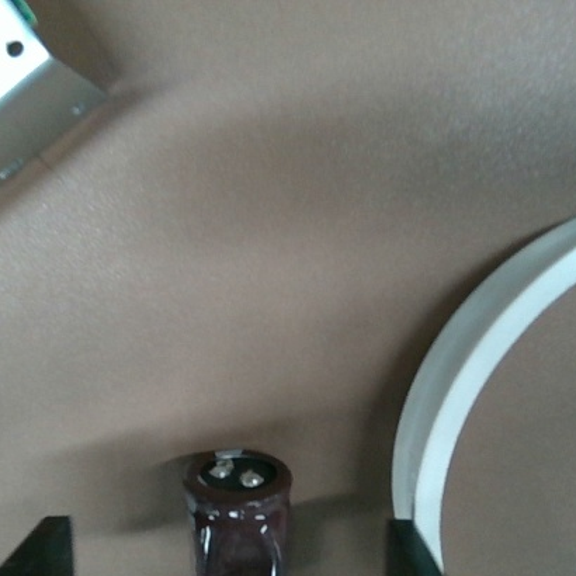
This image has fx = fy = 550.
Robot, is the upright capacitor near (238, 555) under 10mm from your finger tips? No.
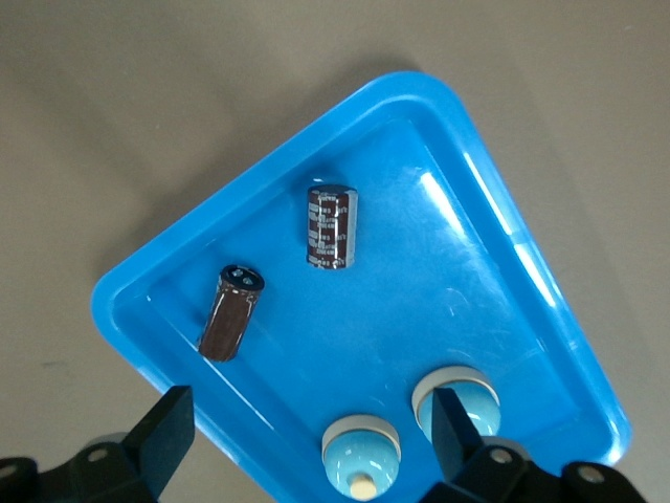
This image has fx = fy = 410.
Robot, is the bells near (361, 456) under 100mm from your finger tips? No.
